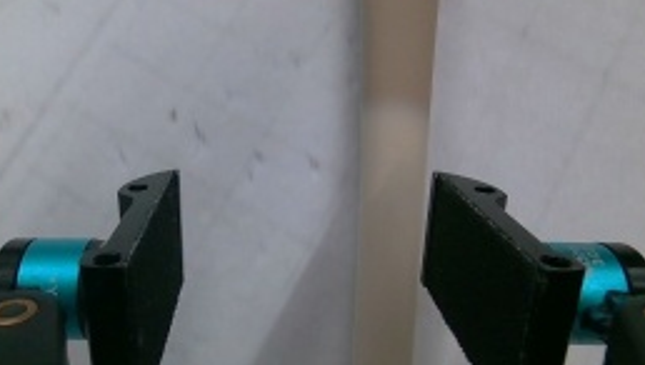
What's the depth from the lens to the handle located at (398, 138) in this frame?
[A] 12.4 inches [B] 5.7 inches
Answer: B
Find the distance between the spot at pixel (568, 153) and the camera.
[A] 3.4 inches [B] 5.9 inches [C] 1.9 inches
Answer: B
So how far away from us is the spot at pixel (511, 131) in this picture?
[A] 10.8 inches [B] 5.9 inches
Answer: B
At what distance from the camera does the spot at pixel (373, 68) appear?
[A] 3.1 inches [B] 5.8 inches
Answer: B
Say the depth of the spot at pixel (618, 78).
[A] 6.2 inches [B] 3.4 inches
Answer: A
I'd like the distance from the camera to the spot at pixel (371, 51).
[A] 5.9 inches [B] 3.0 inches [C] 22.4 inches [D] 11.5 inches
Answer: A
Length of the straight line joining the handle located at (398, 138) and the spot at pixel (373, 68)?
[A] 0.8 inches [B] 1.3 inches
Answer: A
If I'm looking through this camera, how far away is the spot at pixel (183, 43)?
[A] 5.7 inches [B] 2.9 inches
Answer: A
